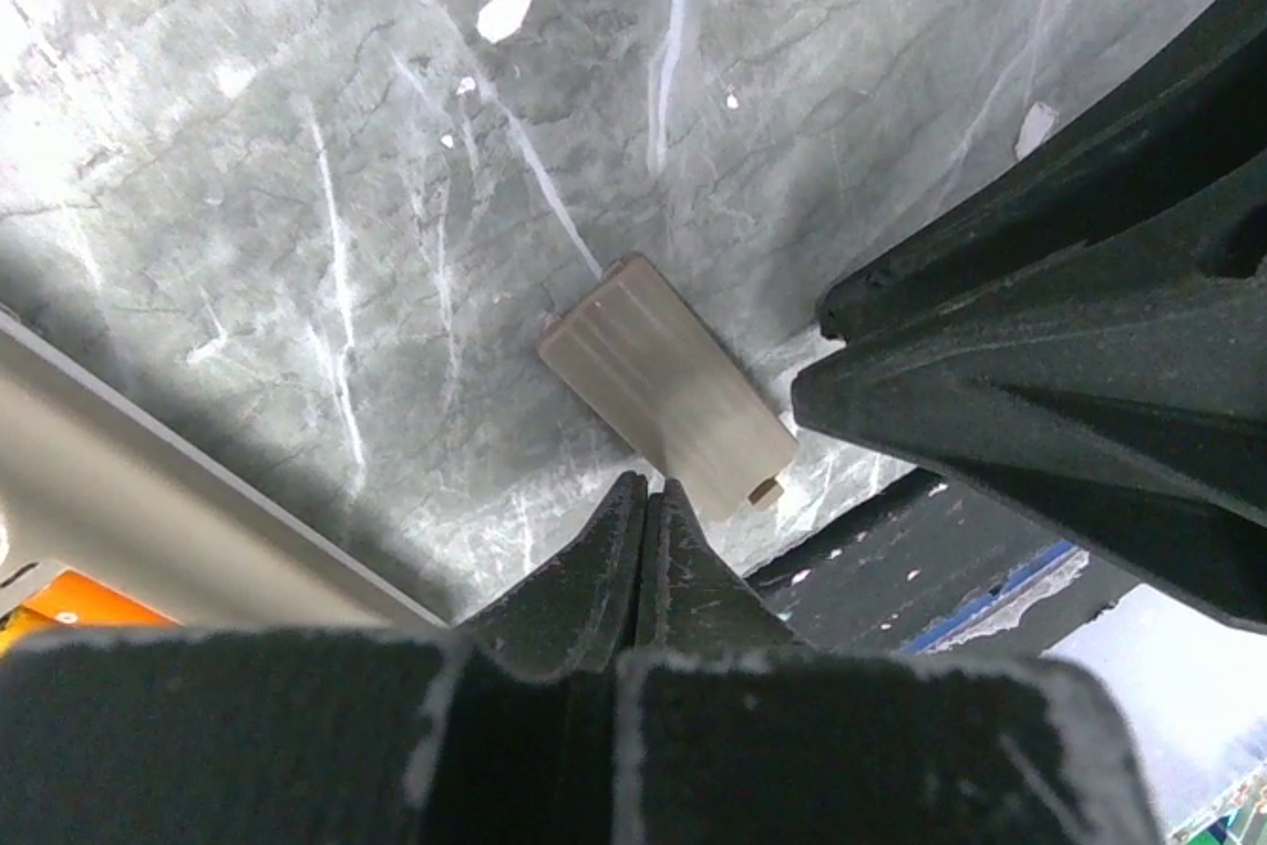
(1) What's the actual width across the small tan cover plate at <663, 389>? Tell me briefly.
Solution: Somewhere near 2.5 centimeters.
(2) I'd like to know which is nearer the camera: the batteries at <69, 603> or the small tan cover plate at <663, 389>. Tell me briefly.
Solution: The batteries is in front.
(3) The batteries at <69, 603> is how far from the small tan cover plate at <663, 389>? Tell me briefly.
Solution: I'd say 9.1 centimeters.
